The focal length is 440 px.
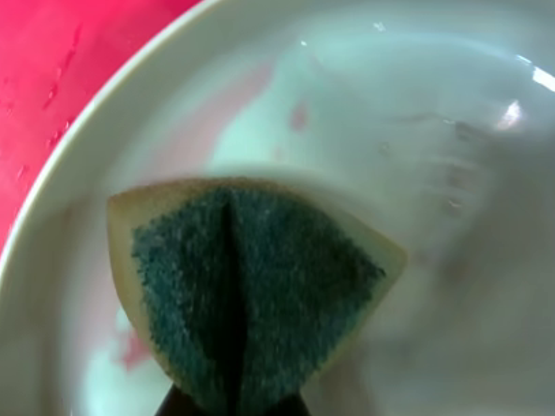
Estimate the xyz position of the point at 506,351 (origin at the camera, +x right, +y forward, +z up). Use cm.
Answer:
(5.8, 11.8, -3.7)

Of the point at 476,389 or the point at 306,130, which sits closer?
the point at 306,130

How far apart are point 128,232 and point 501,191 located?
8.4 centimetres

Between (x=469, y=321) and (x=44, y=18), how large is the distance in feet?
0.38

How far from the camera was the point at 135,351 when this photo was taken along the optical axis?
0.301 ft

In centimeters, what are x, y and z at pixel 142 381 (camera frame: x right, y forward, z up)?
(-2.9, 9.3, -3.8)

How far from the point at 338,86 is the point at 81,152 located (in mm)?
55

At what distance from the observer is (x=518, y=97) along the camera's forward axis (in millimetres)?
104

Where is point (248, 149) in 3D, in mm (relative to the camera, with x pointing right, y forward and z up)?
(-6, 92, 12)

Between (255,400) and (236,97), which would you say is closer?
(255,400)

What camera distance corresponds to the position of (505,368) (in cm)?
11.8

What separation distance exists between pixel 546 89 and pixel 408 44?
0.04 metres

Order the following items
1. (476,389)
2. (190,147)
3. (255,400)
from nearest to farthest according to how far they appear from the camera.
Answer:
(255,400)
(190,147)
(476,389)

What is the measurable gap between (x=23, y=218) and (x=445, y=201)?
9.1 centimetres

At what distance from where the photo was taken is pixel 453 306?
111 mm

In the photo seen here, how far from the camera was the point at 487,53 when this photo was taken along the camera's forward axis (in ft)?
0.33

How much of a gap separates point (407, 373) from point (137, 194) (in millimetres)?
77

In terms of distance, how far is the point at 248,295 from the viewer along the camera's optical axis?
7.6 centimetres

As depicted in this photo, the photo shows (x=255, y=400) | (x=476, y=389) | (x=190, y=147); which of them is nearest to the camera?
(x=255, y=400)

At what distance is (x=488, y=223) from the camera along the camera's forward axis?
0.356ft

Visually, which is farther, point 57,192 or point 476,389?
point 476,389

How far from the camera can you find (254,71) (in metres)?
0.09

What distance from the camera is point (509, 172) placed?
107 mm
